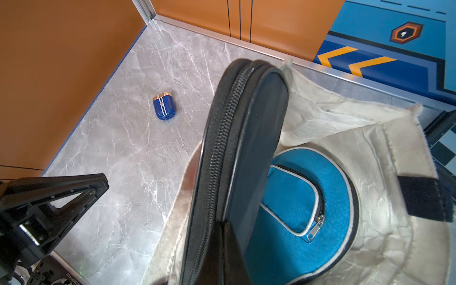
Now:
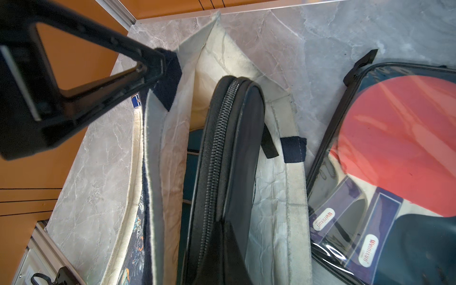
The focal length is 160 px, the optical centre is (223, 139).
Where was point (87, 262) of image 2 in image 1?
[82, 252]
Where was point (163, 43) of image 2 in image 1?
[189, 53]
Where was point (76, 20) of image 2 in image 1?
moved
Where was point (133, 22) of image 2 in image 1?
[153, 15]
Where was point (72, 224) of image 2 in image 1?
hidden
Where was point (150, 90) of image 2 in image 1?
moved
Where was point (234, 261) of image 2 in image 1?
on the gripper
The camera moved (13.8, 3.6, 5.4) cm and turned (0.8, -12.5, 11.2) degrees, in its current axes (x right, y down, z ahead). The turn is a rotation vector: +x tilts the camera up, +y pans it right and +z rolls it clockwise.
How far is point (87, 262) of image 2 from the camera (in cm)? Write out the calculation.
Same point in image 1: (82, 252)
Lens distortion: small, but non-square pixels can throw off triangulation
Estimated depth ≈ 39.7 cm
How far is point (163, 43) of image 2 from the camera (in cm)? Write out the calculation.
Same point in image 1: (189, 53)
Lens distortion: small, but non-square pixels can throw off triangulation
Estimated depth ≈ 49.4 cm
